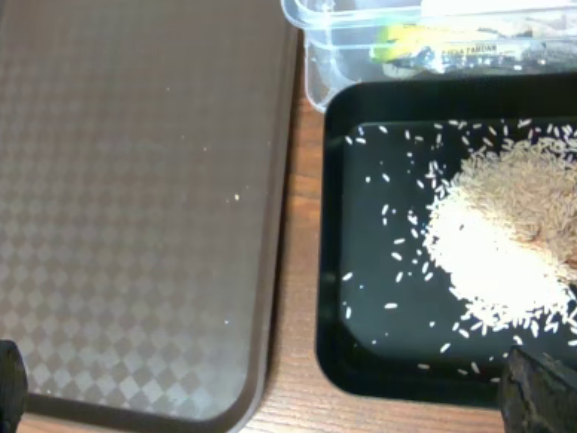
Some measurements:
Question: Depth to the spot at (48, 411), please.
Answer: ~13.0 inches

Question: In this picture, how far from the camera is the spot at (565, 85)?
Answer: ~11.4 inches

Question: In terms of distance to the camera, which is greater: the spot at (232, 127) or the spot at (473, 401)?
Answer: the spot at (232, 127)

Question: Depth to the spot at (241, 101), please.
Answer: ~14.2 inches

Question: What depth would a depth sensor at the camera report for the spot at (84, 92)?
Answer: ~15.3 inches

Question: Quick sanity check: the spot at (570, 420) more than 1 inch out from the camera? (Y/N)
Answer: Y

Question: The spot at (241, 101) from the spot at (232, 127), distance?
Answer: ~0.8 inches

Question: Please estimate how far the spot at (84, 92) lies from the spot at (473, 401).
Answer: ~14.2 inches

